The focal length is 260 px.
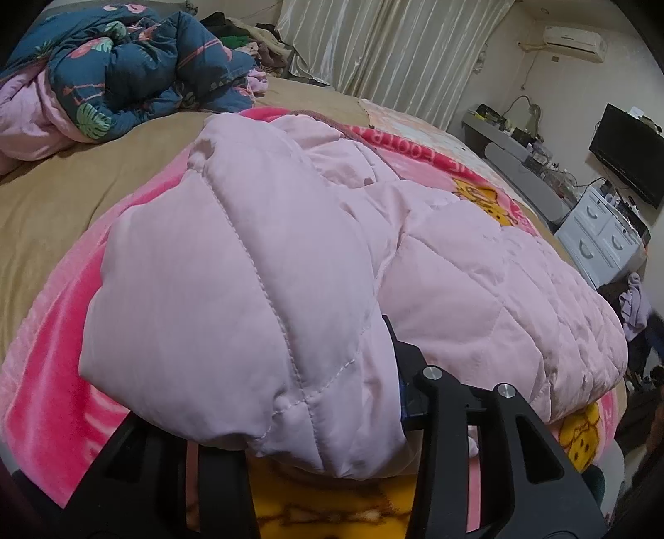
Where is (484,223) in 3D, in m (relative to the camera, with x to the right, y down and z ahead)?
(0.152, -0.040, 0.220)

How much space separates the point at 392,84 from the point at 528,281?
2.78 metres

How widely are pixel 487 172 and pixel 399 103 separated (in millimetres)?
1850

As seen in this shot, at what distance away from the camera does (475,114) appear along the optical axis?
219.1 centimetres

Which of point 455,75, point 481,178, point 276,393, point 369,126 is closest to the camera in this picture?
point 276,393

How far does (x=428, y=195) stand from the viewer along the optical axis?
220 millimetres

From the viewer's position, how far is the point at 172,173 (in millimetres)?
323

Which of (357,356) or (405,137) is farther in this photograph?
(405,137)

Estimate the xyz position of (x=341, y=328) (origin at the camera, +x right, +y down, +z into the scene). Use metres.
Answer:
(0.003, 0.017, 0.066)

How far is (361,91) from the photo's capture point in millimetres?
2191

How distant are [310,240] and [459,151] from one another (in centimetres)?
132.4

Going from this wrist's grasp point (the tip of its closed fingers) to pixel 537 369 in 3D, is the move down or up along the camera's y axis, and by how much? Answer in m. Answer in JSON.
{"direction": "down", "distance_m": 0.029}

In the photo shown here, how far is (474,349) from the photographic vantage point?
107 millimetres

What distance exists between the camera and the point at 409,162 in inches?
24.09

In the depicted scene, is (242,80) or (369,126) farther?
(369,126)

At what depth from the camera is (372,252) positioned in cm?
12.8

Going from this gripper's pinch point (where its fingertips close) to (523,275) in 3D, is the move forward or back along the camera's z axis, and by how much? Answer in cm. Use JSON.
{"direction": "forward", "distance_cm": 3.3}

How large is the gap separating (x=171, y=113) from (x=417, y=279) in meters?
0.78

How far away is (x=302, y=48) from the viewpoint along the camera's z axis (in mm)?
1889

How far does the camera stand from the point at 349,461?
0.202ft

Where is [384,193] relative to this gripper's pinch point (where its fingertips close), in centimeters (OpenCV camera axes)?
(3.9, -8.6, 4.8)

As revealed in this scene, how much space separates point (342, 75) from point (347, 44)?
1.179ft

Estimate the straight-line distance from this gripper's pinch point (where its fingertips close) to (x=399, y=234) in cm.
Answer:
6.9

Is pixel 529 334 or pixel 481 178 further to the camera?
pixel 481 178

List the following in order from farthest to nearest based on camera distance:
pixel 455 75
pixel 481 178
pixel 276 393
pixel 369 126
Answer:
pixel 455 75
pixel 369 126
pixel 481 178
pixel 276 393

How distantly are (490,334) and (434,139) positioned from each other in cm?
127.4

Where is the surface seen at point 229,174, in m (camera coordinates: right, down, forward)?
(-0.028, -0.024, 0.062)
